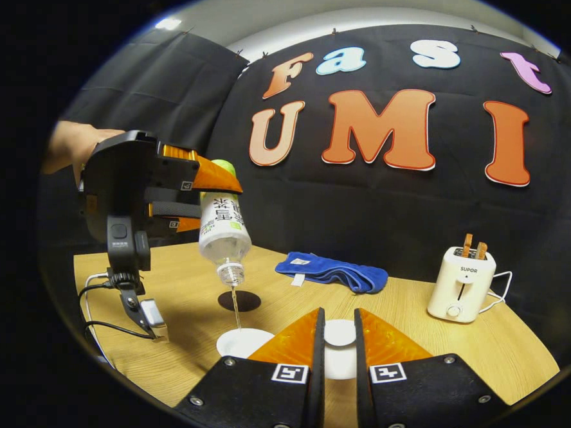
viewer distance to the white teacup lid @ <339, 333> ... 102 mm
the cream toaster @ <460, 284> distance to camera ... 244 mm
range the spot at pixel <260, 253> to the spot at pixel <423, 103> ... 805 mm
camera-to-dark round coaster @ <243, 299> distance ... 430 mm
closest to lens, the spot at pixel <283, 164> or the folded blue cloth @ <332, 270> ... The folded blue cloth @ <332, 270>
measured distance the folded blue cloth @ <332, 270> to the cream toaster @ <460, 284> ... 340 mm
